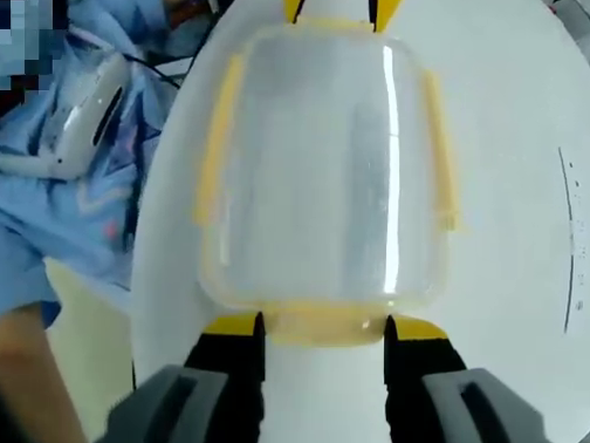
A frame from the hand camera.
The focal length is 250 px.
Q1. How far is the spot at pixel (331, 179) from where the picture was taken?
A) 4.4 inches
B) 7.8 inches
A1. B

Q2. What's the z-distance of the spot at pixel (200, 144) from the camera?
A) 9.3 inches
B) 4.4 inches
A2. A

Q3. Camera distance of the spot at pixel (331, 407)?
A) 4.2 inches
B) 2.4 inches
C) 7.3 inches
A3. C

Q4. Does the spot at pixel (465, 355) lie beyond 15 inches of the camera?
A) No
B) Yes
A4. A

Q5. From the camera, how far is the spot at pixel (295, 162)?
A) 8.0 inches
B) 3.7 inches
C) 1.7 inches
A5. A

Q6. Less than 4 inches from the camera: is that where the spot at pixel (378, 243) is?
A) Yes
B) No
A6. B

